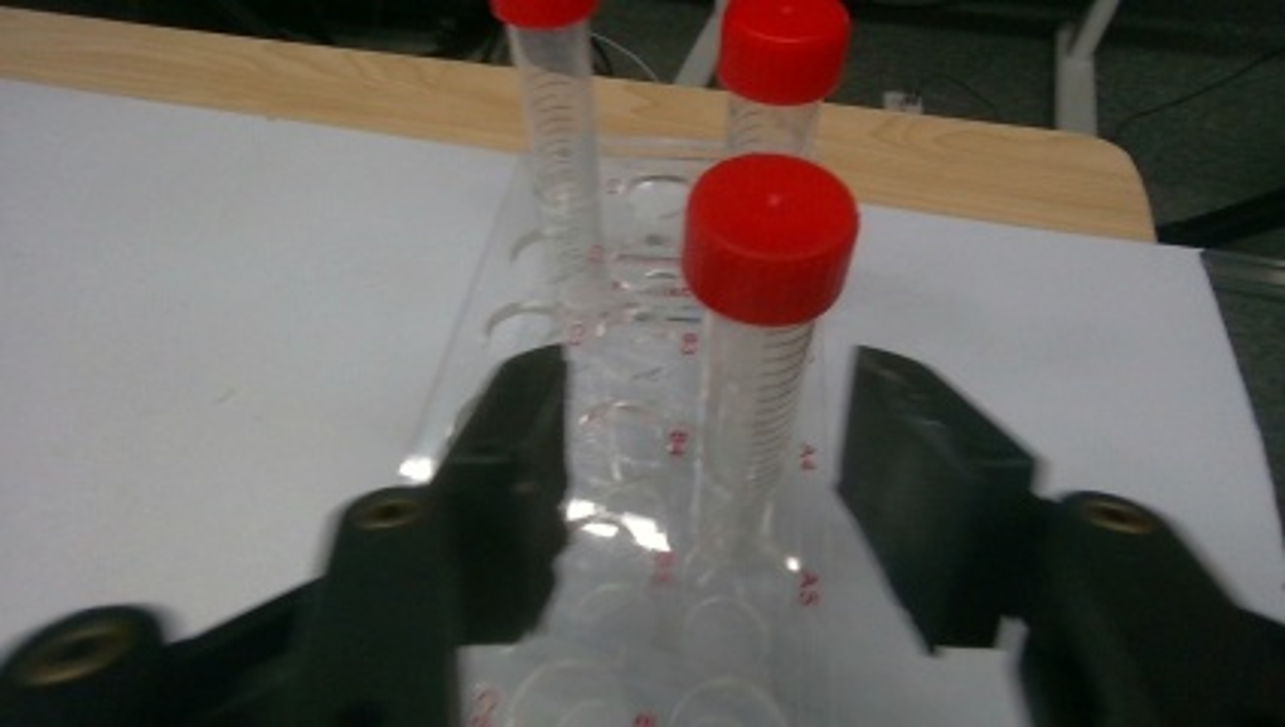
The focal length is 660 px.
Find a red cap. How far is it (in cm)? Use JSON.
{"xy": [774, 219], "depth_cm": 7.6}
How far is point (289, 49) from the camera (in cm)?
40.0
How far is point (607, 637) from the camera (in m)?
0.161
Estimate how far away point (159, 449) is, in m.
0.213
